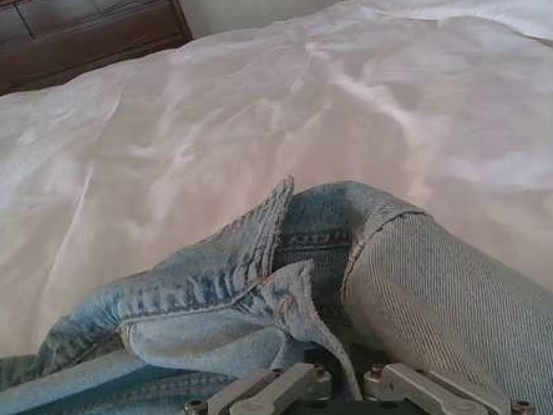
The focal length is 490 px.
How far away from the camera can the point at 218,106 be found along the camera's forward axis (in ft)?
2.523

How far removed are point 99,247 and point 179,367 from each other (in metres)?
0.252

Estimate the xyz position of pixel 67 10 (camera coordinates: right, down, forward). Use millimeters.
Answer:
(-1050, -993, 2639)

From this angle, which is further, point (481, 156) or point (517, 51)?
point (517, 51)

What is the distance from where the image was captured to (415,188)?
0.412 m

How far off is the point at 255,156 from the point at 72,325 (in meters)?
0.293

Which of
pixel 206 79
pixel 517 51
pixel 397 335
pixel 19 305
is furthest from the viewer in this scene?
pixel 206 79

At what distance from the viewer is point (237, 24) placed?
3.250m

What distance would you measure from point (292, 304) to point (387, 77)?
1.711 ft

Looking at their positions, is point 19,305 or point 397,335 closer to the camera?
point 397,335

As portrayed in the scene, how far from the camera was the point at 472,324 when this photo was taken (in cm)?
17.4

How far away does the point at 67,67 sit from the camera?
274.5 cm

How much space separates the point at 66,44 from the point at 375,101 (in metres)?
2.527

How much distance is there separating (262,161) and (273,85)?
0.323 metres

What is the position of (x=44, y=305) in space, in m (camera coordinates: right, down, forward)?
(-0.187, 0.080, 0.404)

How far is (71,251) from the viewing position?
1.543 ft

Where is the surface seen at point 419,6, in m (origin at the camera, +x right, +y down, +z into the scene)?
(0.280, -0.392, 0.962)

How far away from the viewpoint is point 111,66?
1320mm

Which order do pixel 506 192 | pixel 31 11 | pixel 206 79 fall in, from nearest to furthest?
pixel 506 192, pixel 206 79, pixel 31 11

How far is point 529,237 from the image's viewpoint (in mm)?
314

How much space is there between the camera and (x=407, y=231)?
0.212 metres

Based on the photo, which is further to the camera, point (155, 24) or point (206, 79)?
point (155, 24)

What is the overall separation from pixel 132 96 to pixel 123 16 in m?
1.972
